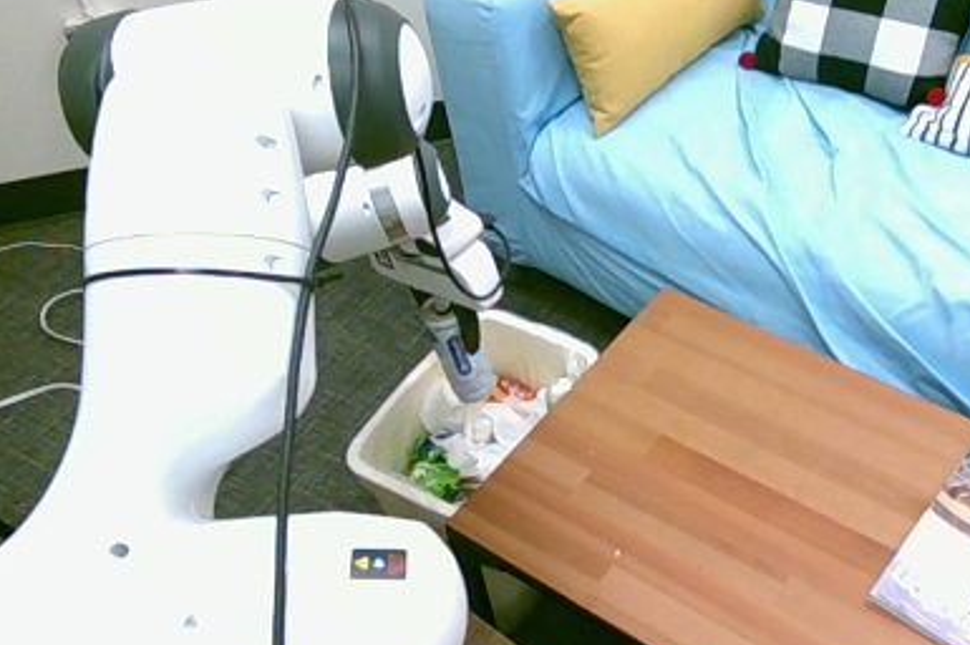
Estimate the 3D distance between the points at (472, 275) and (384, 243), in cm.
13.1
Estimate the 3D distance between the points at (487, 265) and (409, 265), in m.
0.114
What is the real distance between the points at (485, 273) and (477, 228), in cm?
5.2
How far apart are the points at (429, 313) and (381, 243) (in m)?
0.251
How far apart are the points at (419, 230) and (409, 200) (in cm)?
3.8
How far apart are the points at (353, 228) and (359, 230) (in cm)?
0.5
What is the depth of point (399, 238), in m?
1.008
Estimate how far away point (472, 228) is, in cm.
110.6
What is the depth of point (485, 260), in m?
1.122
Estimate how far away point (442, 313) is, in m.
1.257
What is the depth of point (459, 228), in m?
1.100
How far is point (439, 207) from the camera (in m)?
0.999
